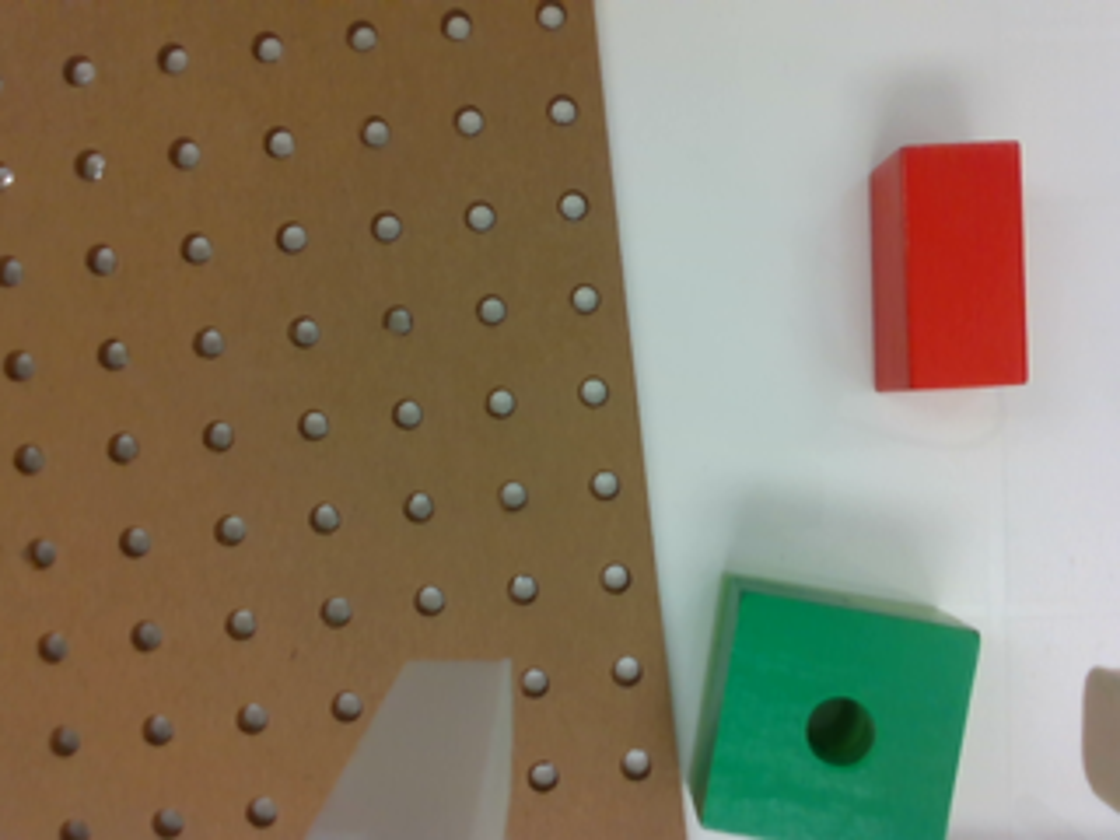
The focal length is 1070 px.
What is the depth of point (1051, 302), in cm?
28.4
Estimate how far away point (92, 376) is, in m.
0.281
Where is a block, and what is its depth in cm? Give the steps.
Location: (838, 726)
Endpoints: (706, 700), (962, 740)
Size in the image = √((962 − 706)² + (740 − 700)²) = 259 px
Physical size ≈ 6.0 cm
Distance from the camera = focal length × physical size / size in the image = 1070 × 6.0 / 259 = 24.8 cm
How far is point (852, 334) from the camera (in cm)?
28.4
